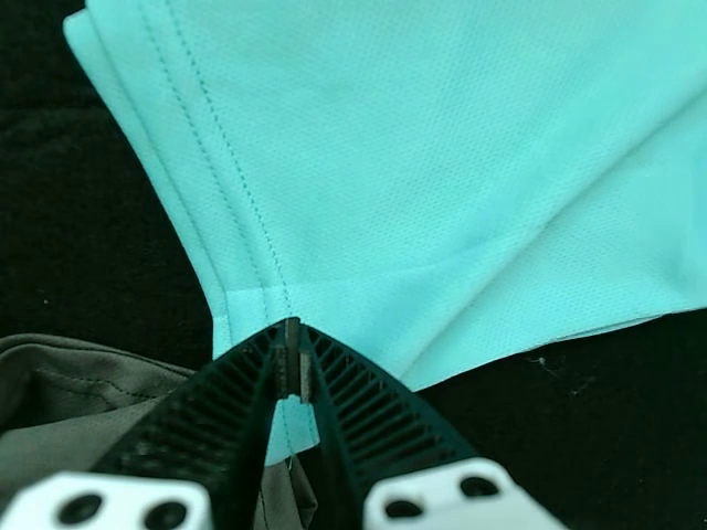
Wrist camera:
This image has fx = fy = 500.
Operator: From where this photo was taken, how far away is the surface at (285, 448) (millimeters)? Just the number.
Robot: 156
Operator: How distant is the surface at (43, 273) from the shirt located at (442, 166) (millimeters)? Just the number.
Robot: 126
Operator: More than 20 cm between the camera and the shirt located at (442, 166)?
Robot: No.
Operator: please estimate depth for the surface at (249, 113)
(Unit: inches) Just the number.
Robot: 5.4
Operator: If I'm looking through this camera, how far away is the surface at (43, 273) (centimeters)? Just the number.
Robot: 15.6
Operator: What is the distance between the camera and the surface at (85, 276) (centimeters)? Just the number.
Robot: 15.7
